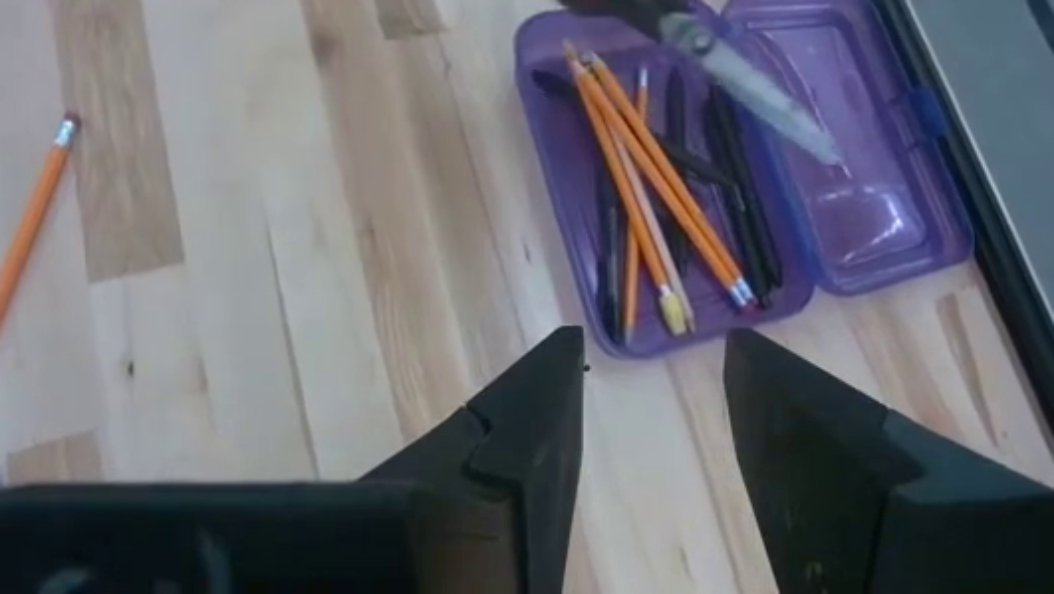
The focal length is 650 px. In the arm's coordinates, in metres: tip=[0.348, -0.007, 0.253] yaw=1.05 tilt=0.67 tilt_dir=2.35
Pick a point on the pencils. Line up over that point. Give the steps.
Pencils: at (638, 187)
Going straight down, the gripper lands at: (514, 404)
Gap right in the picture ~ 0.068 m
Gap up in the picture ~ 0.128 m
Picture right, in the arm's axes = (cos(yaw), sin(yaw)) = (cos(1.05), sin(1.05)) = (0.498, 0.867)
Picture up, in the arm's axes = (-sin(yaw), cos(yaw)) = (-0.867, 0.498)
Move = gap right * picture right + gap up * picture up = 0.068 * (0.498, 0.867) + 0.128 * (-0.867, 0.498) = (-0.077, 0.123) m
Goal = tip + move = (0.348, -0.007) + (-0.077, 0.123) = (0.271, 0.116) m
Distance to move = sqrt((-0.077)**2 + 0.123**2) = 0.145 m
Already lined up (within 0.02 m)? 0.145 >= 0.02, so no
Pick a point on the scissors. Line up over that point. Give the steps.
Scissors: at (683, 26)
Going straight down, the gripper lands at: (514, 404)
Gap right in the picture ~ 0.059 m
Gap up in the picture ~ 0.163 m
Picture right, in the arm's axes = (cos(yaw), sin(yaw)) = (cos(1.05), sin(1.05)) = (0.498, 0.867)
Picture up, in the arm's axes = (-sin(yaw), cos(yaw)) = (-0.867, 0.498)
Move = gap right * picture right + gap up * picture up = 0.059 * (0.498, 0.867) + 0.163 * (-0.867, 0.498) = (-0.112, 0.132) m
Goal = tip + move = (0.348, -0.007) + (-0.112, 0.132) = (0.236, 0.125) m
Distance to move = sqrt((-0.112)**2 + 0.132**2) = 0.173 m
Already lined up (within 0.02 m)? 0.173 >= 0.02, so no
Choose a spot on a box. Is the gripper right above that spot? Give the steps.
Box: at (741, 177)
Going straight down, the gripper lands at: (514, 404)
Gap right in the picture ~ 0.139 m
Gap up in the picture ~ 0.143 m
Picture right, in the arm's axes = (cos(yaw), sin(yaw)) = (cos(1.05), sin(1.05)) = (0.498, 0.867)
Picture up, in the arm's axes = (-sin(yaw), cos(yaw)) = (-0.867, 0.498)
Move = gap right * picture right + gap up * picture up = 0.139 * (0.498, 0.867) + 0.143 * (-0.867, 0.498) = (-0.055, 0.192) m
Goal = tip + move = (0.348, -0.007) + (-0.055, 0.192) = (0.293, 0.185) m
Distance to move = sqrt((-0.055)**2 + 0.192**2) = 0.200 m
Lined up (within 0.02 m)? 0.200 >= 0.02, so no
